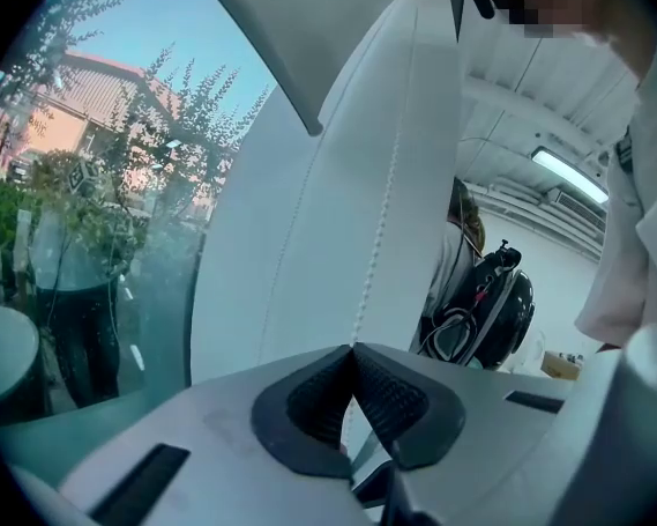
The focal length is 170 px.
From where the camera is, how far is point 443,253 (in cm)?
44.1

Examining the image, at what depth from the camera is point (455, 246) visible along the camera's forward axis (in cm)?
44.7

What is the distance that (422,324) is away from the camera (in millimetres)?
504

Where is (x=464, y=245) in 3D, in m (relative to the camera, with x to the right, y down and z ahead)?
(0.424, -0.054, 0.450)

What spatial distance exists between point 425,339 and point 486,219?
8.330ft

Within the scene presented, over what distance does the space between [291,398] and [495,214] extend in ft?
10.059

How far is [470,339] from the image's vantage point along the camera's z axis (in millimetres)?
367

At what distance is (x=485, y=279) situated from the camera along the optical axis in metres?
0.389

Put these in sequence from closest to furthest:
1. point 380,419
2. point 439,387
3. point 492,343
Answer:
point 439,387
point 380,419
point 492,343

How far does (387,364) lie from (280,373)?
50 mm

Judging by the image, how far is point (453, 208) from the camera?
53.8cm

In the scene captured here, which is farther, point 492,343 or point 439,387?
point 492,343

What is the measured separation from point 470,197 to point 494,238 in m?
2.179

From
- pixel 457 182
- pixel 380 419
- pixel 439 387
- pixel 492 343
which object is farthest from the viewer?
pixel 457 182

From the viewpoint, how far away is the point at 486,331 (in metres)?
0.340

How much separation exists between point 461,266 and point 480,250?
0.125m

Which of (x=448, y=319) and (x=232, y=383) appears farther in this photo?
(x=448, y=319)

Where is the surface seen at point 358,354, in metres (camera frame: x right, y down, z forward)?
(0.016, 0.052, 0.091)

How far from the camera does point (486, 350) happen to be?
33.0 cm

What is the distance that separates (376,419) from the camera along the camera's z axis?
0.074 metres

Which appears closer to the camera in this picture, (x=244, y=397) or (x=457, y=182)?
(x=244, y=397)

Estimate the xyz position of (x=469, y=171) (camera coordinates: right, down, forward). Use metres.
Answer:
(1.887, -1.249, 1.758)
